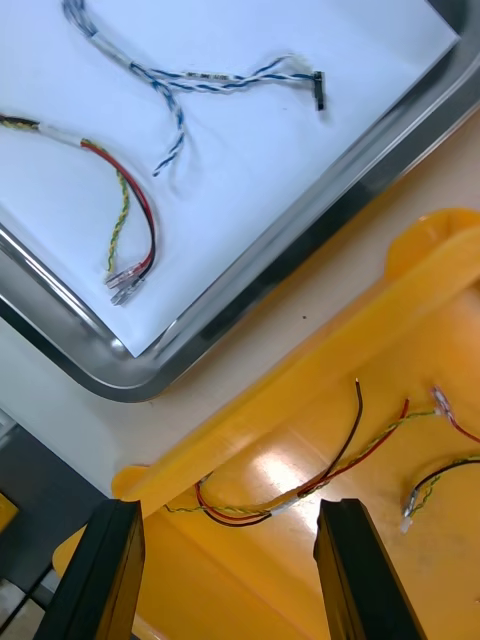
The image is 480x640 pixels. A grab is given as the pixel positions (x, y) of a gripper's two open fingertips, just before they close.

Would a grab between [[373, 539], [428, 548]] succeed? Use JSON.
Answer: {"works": false, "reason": "misses"}

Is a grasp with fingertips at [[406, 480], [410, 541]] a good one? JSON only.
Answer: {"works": false, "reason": "slips"}

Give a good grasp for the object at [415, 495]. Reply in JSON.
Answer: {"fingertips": [[392, 505], [427, 510]]}

